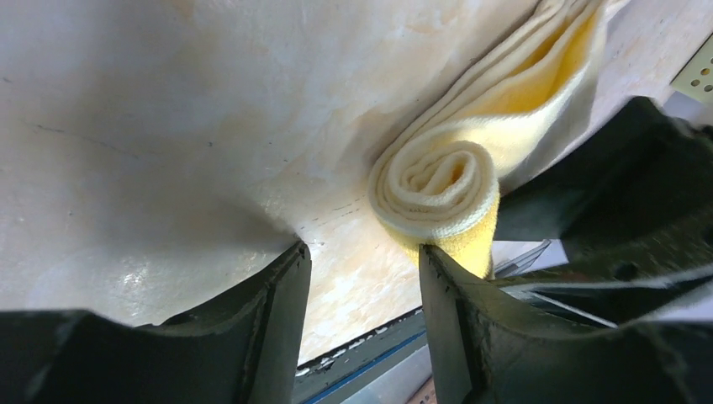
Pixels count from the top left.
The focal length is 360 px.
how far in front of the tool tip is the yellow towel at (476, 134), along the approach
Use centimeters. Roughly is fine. 3
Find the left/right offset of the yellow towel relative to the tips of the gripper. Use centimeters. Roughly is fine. right by 5
